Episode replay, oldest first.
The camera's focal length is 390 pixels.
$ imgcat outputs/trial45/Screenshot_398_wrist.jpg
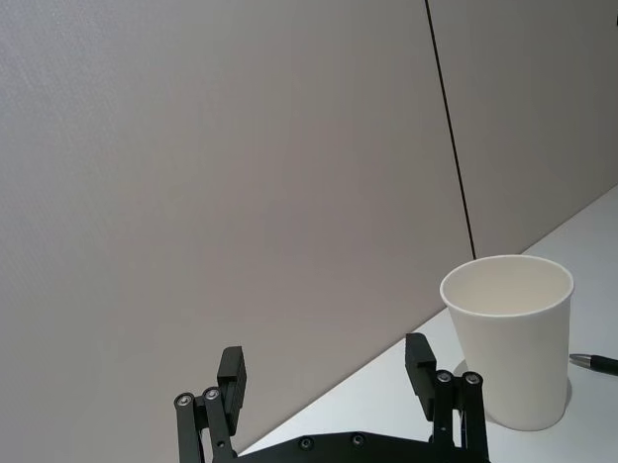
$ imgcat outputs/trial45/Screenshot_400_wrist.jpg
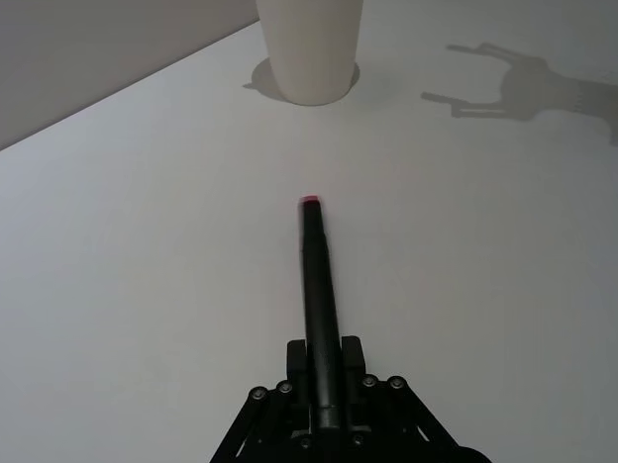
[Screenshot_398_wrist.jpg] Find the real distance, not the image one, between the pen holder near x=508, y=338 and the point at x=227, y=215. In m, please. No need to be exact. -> 0.23m.
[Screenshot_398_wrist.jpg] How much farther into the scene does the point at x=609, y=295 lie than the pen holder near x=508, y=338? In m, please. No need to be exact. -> 0.15m.
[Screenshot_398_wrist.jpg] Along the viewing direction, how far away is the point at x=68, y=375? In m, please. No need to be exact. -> 0.28m.
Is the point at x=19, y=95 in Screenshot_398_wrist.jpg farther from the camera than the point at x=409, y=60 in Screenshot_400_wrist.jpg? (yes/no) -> No.
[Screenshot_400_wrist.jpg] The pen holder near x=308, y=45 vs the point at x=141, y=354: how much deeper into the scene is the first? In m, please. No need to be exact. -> 0.07m.
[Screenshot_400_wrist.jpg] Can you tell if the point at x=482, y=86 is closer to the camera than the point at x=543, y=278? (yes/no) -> No.
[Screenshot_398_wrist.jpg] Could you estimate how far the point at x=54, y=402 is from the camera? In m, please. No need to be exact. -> 0.27m.
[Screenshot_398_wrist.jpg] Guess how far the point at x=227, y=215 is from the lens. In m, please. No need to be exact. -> 0.32m.
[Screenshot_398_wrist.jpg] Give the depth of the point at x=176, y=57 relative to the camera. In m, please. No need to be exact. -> 0.29m.
